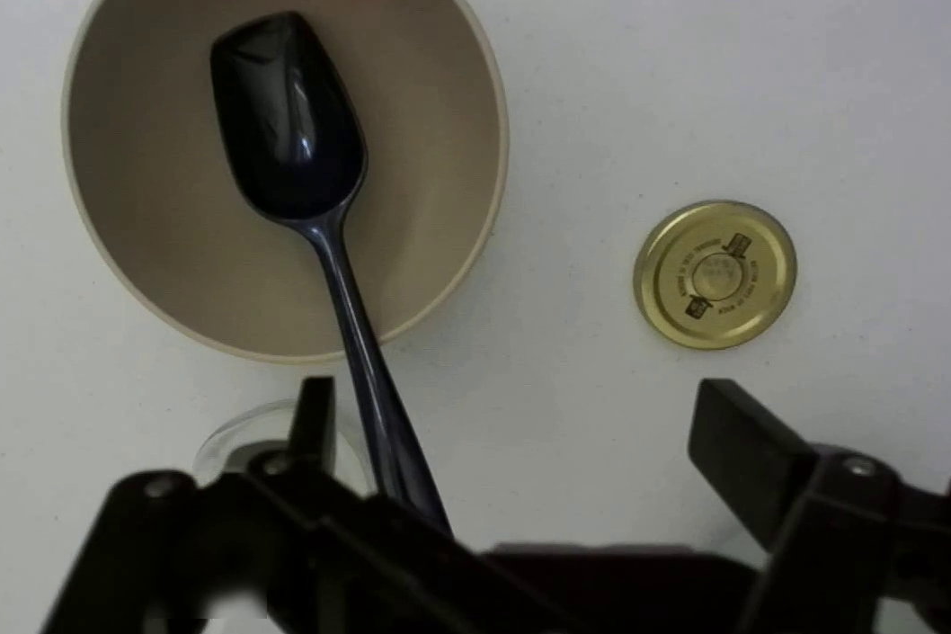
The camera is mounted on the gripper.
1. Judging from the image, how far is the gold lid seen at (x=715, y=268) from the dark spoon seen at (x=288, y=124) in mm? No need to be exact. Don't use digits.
one hundred ninety millimetres
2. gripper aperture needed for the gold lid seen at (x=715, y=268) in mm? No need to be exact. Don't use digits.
sixty-eight millimetres
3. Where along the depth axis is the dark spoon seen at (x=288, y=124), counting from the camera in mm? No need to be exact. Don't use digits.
two hundred fifty-one millimetres
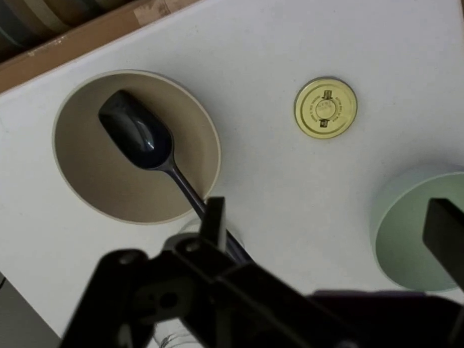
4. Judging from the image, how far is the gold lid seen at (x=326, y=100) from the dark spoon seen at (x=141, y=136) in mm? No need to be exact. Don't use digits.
one hundred ninety-one millimetres
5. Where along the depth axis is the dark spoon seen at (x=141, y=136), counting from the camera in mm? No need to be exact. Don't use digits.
three hundred fifty-nine millimetres
